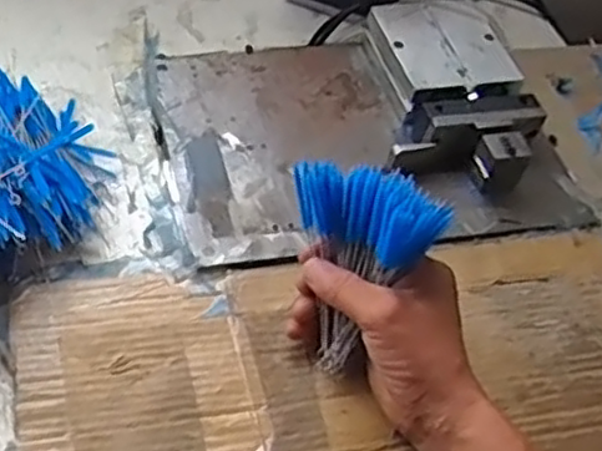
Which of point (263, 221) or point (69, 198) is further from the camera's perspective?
point (263, 221)

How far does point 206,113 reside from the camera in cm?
67.8

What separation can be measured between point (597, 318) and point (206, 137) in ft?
1.046

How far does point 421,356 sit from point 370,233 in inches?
3.14

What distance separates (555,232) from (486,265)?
0.070 metres

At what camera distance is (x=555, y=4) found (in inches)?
46.93

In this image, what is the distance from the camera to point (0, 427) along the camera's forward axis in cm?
48.9

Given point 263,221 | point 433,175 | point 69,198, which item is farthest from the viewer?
point 433,175

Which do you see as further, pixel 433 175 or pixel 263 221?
pixel 433 175

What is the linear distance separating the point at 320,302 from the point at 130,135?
239 millimetres

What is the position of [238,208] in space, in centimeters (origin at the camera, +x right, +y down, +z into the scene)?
(-5.1, -1.3, 62.1)

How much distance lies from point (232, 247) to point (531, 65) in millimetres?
368

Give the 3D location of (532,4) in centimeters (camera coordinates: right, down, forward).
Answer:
(22.6, -22.4, 85.9)

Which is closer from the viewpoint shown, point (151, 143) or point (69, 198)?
point (69, 198)

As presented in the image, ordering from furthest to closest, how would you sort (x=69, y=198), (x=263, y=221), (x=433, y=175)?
(x=433, y=175)
(x=263, y=221)
(x=69, y=198)

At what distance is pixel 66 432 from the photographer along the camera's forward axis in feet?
1.618

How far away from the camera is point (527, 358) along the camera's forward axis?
0.599 m

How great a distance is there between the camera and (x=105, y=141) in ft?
2.157

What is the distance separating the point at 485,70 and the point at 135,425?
427 millimetres

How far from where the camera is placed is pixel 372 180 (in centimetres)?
50.8

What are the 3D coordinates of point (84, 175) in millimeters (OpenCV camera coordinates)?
(-169, -39, 603)

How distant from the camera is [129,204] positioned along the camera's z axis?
0.618 m

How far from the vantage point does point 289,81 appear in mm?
722
